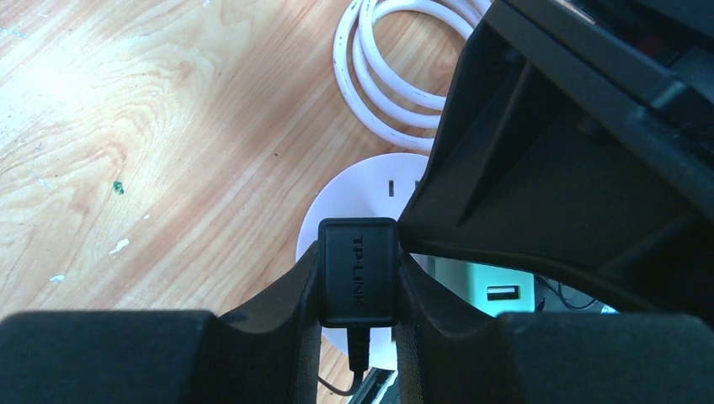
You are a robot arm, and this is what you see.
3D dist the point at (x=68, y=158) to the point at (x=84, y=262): 0.045m.
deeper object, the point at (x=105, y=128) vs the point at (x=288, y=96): The point at (x=288, y=96).
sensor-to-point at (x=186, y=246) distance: 0.168m.
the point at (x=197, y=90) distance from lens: 0.173m.
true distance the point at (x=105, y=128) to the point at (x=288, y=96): 0.084m.
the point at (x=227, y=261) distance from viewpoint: 0.174m.
